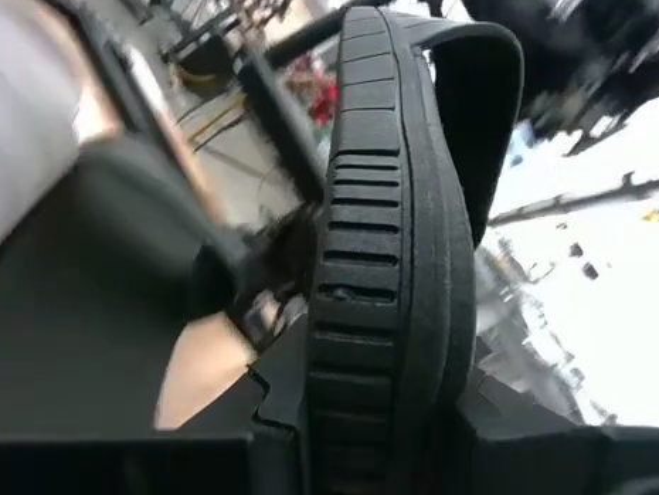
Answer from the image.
From where this photo was taken, how far away is the spot at pixel 141,115?
A. 53.2 cm
B. 234.5 cm
C. 111.7 cm
A
Of the spot at pixel 141,217 and the spot at pixel 461,271, which is a longer way from the camera?
A. the spot at pixel 141,217
B. the spot at pixel 461,271
A
What's the distance between the spot at pixel 438,166 and the spot at pixel 441,309?
A. 5.3 cm
B. 2.7 cm
C. 10.3 cm
B
how far away is the spot at pixel 417,470 from the camera in this shot
A. 27.3 cm
B. 14.1 cm
C. 7.3 cm
C
